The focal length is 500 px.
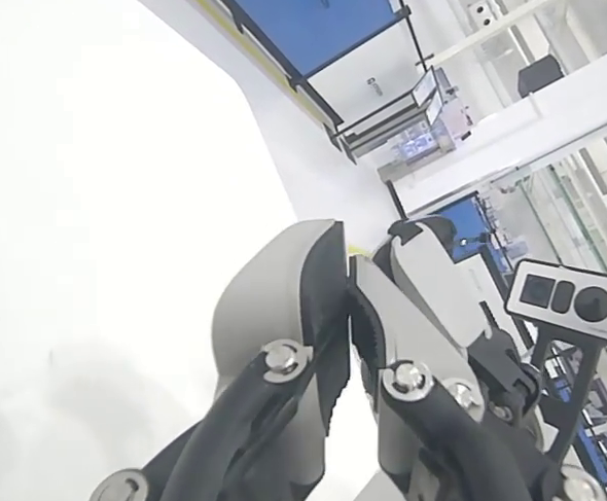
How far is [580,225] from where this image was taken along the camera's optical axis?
457.0 centimetres

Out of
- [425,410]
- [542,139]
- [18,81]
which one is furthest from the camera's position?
[542,139]

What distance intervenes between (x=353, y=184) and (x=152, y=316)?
3.447 meters

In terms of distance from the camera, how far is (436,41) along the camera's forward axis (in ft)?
14.092

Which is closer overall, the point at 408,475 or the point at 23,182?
the point at 408,475

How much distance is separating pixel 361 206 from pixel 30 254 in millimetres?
3381

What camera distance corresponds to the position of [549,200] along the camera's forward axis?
4.616 m

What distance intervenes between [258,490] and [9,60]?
0.351 meters

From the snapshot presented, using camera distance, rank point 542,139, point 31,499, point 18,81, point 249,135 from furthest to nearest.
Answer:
point 542,139 > point 249,135 > point 18,81 > point 31,499

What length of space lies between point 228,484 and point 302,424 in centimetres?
2.2

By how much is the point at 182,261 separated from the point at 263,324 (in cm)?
31.1

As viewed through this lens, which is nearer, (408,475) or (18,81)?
(408,475)

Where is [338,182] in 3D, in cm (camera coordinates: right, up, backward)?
(26.2, 48.9, -339.0)

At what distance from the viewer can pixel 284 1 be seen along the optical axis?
8.854 ft

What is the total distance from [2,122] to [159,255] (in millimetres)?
136

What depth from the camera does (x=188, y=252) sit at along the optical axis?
1.378ft

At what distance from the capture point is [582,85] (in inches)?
105.11

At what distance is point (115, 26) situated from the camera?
46.8 centimetres

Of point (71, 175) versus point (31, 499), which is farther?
point (71, 175)

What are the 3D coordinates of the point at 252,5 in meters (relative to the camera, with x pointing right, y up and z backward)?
(-0.285, 1.385, -2.678)

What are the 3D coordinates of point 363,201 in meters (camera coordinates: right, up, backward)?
(0.483, 0.390, -3.704)

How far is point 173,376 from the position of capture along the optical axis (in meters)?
0.334

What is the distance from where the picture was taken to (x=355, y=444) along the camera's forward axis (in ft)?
1.716
